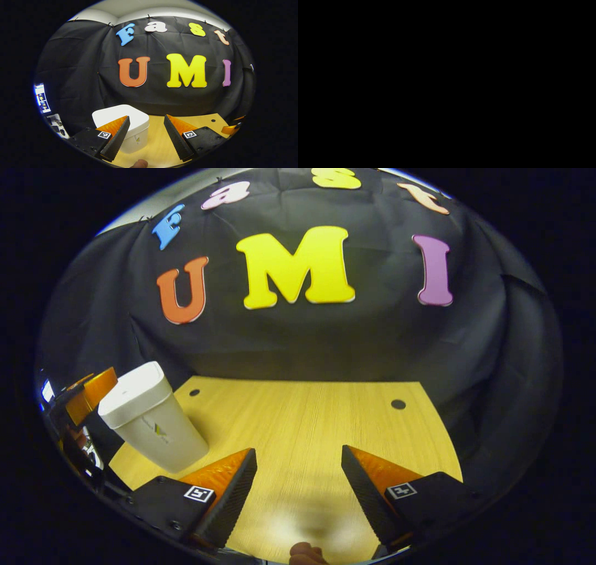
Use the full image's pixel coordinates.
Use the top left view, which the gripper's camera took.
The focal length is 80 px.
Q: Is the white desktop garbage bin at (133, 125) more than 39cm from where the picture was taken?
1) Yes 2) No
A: 2
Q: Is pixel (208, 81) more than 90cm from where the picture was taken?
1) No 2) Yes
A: 1
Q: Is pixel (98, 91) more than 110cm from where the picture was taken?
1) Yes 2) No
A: 2
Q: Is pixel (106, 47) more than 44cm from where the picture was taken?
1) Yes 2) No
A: 1
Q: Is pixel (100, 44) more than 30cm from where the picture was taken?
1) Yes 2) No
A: 1
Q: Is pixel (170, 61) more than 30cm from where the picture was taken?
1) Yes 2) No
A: 1
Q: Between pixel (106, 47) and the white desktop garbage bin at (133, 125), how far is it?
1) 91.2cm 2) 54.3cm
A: 1
